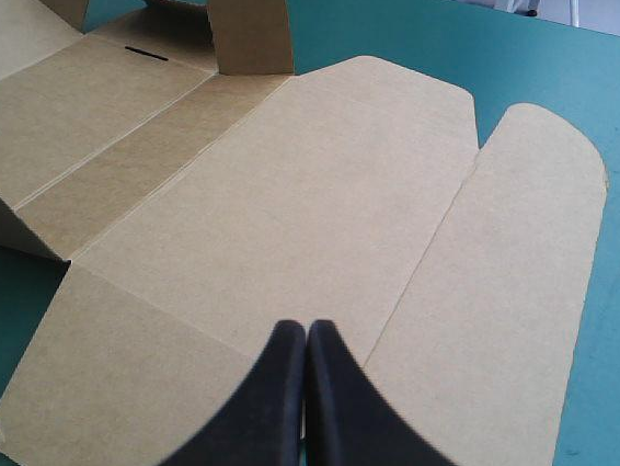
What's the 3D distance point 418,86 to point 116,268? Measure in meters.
0.344

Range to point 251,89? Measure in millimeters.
516

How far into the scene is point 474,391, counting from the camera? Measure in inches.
11.8

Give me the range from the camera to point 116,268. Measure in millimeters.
348

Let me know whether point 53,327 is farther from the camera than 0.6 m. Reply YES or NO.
NO

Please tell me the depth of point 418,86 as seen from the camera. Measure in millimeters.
537

